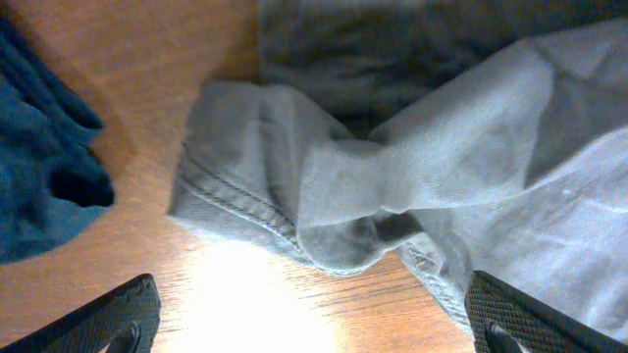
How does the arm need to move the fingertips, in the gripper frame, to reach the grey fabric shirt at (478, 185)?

0.074m to the right, 0.006m up, 0.056m forward

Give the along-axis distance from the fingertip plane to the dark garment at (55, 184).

~0.076m

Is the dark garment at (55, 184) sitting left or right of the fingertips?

left

